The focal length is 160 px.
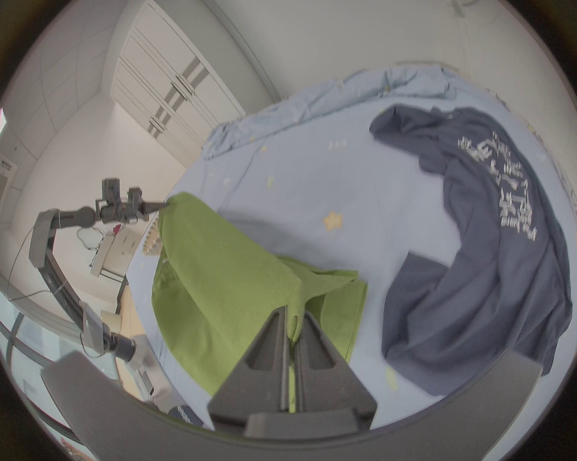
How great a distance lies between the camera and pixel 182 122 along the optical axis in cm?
122.7

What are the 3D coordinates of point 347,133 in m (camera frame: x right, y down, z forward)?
(0.164, -0.271, 0.374)

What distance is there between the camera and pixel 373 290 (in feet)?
0.572

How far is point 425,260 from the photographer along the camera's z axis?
153mm

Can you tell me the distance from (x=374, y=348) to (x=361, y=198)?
8.87 inches

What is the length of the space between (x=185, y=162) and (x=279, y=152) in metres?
2.121

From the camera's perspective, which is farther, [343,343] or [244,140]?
[244,140]

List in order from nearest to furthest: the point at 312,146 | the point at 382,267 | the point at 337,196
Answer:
the point at 382,267 < the point at 337,196 < the point at 312,146

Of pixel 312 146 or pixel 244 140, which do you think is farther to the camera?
pixel 244 140

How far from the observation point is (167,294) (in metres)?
0.314

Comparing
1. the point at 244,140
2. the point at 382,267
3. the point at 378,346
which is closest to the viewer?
the point at 378,346

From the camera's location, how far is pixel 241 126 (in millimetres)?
758

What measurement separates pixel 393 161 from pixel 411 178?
5.7 cm

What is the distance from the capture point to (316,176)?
332 millimetres

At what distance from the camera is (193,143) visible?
1.493 meters

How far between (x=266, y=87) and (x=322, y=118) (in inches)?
49.59

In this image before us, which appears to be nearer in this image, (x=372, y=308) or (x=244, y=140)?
(x=372, y=308)

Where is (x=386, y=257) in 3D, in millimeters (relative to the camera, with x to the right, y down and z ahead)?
(132, 37, 187)

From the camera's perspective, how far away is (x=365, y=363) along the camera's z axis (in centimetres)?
13.4

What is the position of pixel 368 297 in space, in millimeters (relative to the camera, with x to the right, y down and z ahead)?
(100, 84, 173)

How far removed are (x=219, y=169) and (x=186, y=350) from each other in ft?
2.270

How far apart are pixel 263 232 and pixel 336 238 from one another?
14.9 cm

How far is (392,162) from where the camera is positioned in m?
0.259
